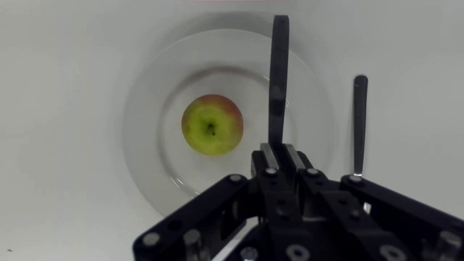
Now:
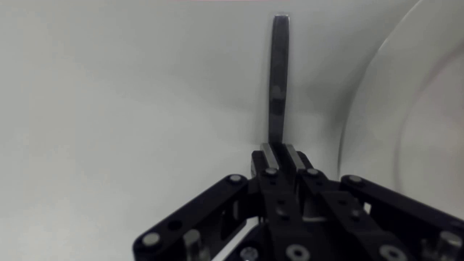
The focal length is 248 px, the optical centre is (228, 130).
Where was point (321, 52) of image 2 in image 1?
[125, 91]
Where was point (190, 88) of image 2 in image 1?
[66, 113]
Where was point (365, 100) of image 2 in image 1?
[133, 114]
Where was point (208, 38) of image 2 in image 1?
[72, 88]
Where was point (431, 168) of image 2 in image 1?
[183, 145]
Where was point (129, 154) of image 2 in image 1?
[41, 149]
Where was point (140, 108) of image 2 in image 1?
[44, 125]
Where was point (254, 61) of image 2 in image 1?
[94, 97]
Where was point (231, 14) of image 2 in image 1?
[81, 76]
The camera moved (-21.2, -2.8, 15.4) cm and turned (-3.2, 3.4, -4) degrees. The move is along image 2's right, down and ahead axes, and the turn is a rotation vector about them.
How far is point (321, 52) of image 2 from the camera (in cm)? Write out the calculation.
Same point in image 1: (125, 91)
Lens distortion: small
Corrected for the turn = (125, 91) rotated by (3.2, -3.4, 4) degrees = (110, 67)
Parallax in x = 110 - 321 = -211 px
Pixels from centre = 110 - 228 = -118 px
Depth = (focal length * move right - pixels from centre * move ahead) / parallax = (248 * (-21.2) - (-118) * 15.4) / (-211) = (-5257.6 - (-1817.2)) / (-211) = -3440.4 / (-211) = 16.3 cm
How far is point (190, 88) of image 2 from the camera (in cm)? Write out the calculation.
Same point in image 1: (66, 113)
Lens distortion: small
Corrected for the turn = (66, 113) rotated by (3.2, -3.4, 4) degrees = (45, 86)
Parallax in x = 45 - 190 = -145 px
Pixels from centre = 45 - 228 = -183 px
Depth = (focal length * move right - pixels from centre * move ahead) / parallax = (248 * (-21.2) - (-183) * 15.4) / (-145) = (-5257.6 - (-2818.2)) / (-145) = -2439.4 / (-145) = 16.8 cm
